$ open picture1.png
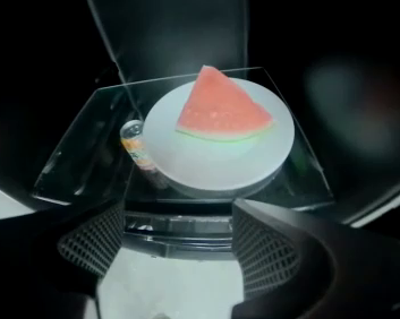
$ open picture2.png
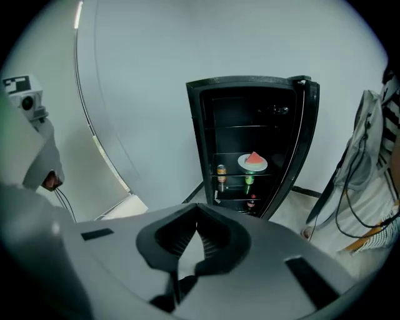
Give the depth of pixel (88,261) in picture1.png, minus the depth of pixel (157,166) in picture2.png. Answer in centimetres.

-61

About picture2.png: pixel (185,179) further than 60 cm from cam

yes

